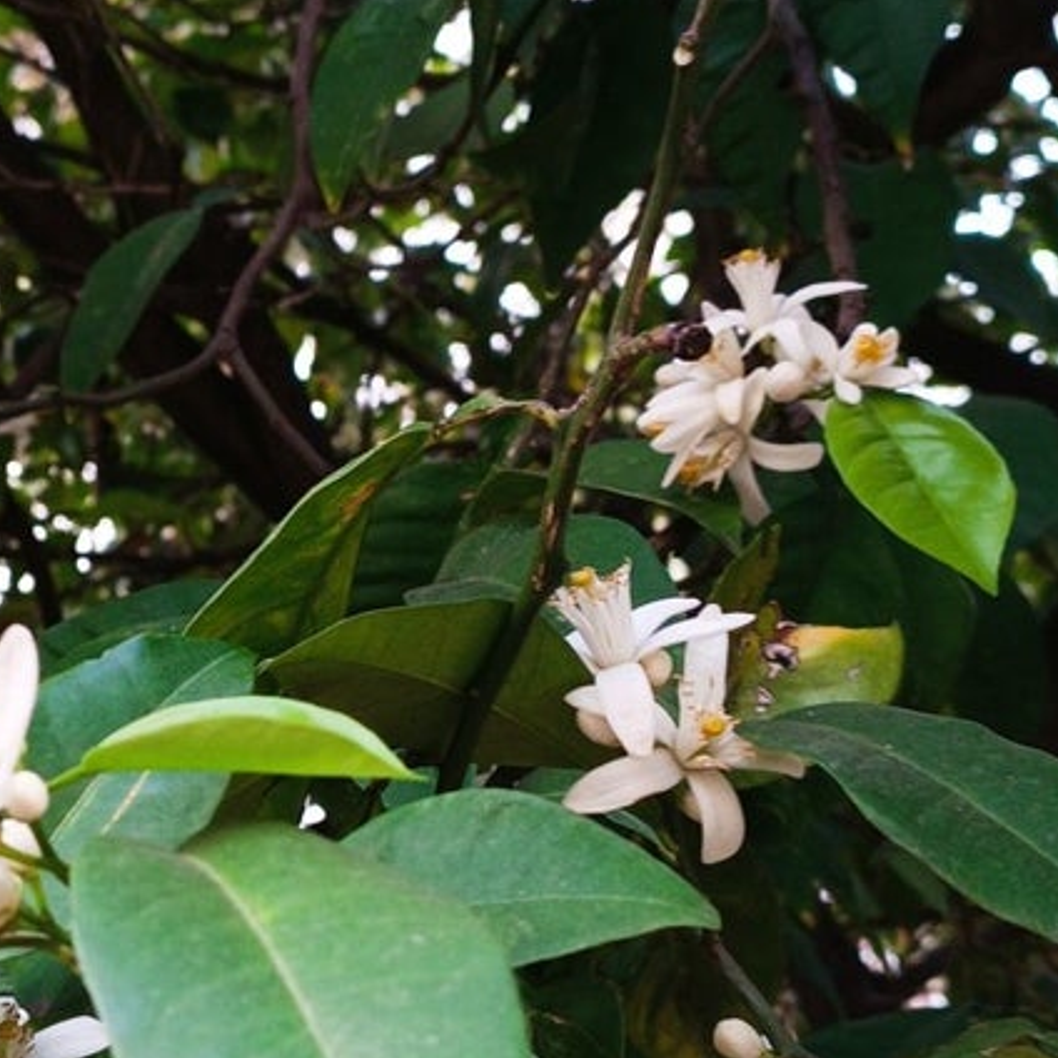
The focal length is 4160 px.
* **width of the cluster of blossoms at 650,717 in scene (millimeters):** 42
* **the cluster of blossoms at 650,717 depth (millimeters):** 680
